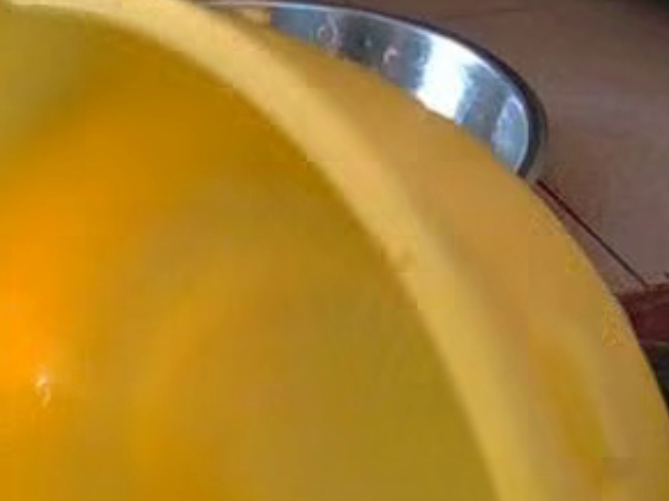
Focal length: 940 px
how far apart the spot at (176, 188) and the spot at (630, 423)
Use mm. 73 mm
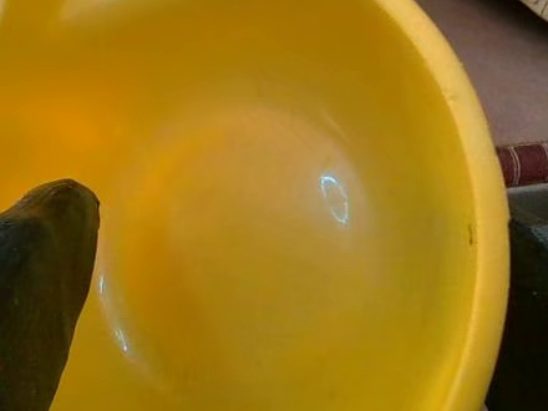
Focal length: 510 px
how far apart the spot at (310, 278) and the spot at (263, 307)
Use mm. 13 mm
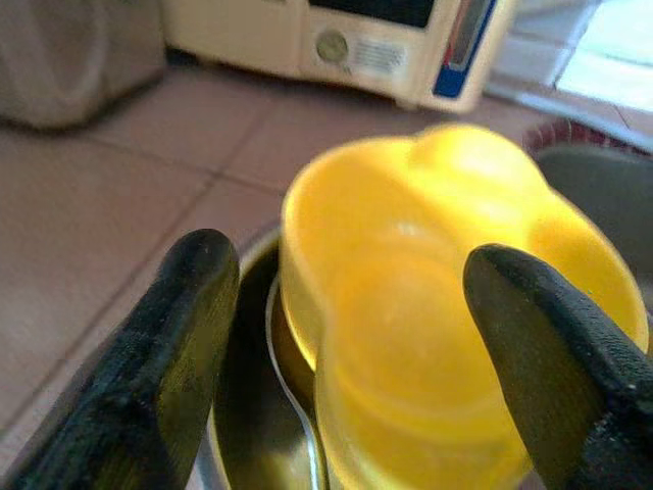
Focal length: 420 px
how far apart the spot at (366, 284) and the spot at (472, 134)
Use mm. 82 mm
